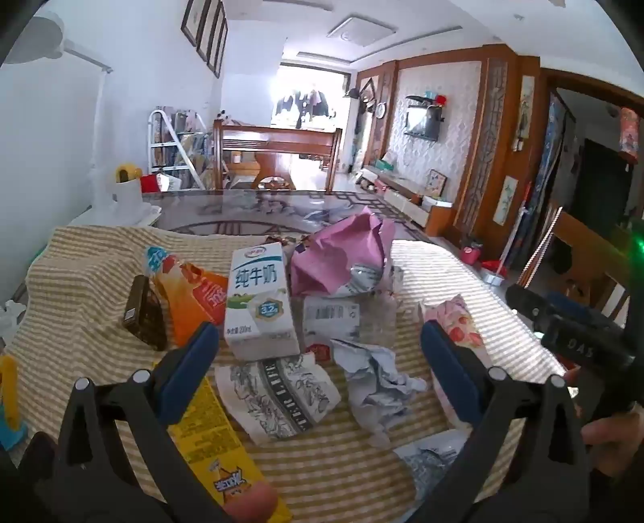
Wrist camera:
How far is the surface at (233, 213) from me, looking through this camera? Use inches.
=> 21.7 inches
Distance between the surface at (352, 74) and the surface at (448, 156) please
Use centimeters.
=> 355.5 centimeters
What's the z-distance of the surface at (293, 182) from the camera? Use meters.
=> 0.801 meters
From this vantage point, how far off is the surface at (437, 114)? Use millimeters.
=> 2607 millimeters
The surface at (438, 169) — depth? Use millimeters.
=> 2815 millimeters
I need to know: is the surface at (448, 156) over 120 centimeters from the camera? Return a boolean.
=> True
